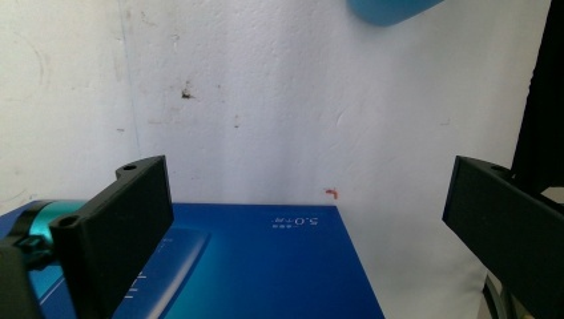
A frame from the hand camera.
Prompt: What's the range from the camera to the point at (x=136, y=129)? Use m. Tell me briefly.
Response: The depth at the point at (x=136, y=129) is 0.219 meters.

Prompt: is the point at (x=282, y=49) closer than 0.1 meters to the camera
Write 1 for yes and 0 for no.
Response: 0

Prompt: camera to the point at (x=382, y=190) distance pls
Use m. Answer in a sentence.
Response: The point at (x=382, y=190) has a depth from the camera of 0.236 meters.

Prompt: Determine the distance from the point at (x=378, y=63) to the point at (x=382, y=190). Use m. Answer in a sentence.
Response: The point at (x=378, y=63) and the point at (x=382, y=190) are 0.100 meters apart.

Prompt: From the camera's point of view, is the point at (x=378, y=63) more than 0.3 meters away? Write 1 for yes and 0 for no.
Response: 0

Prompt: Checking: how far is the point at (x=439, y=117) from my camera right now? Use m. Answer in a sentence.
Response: Looking through the camera, the point at (x=439, y=117) is about 0.222 meters away.

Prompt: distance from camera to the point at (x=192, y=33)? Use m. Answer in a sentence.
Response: The camera is separated from the point at (x=192, y=33) by 0.202 meters.

